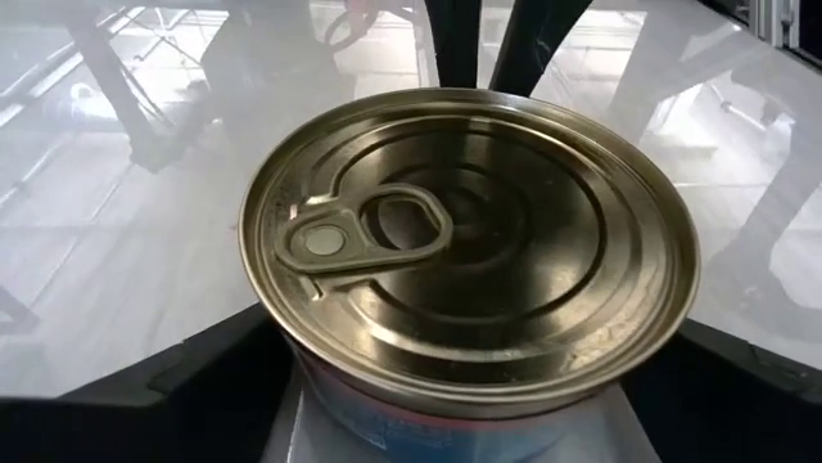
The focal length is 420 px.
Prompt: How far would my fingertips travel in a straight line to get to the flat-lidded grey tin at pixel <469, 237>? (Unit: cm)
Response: Close to 3.6 cm.

